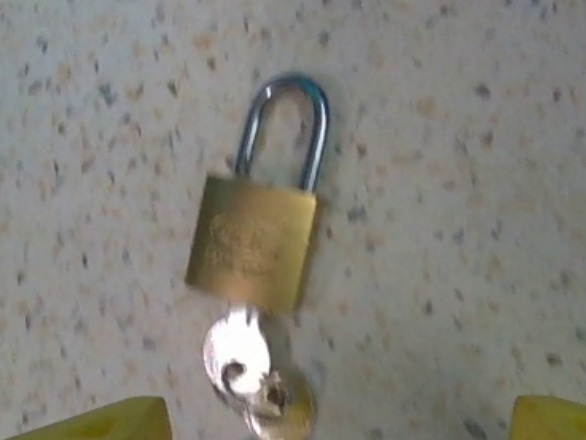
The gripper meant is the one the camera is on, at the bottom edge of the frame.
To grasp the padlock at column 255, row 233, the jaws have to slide left.
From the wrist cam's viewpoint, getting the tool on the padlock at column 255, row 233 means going up.
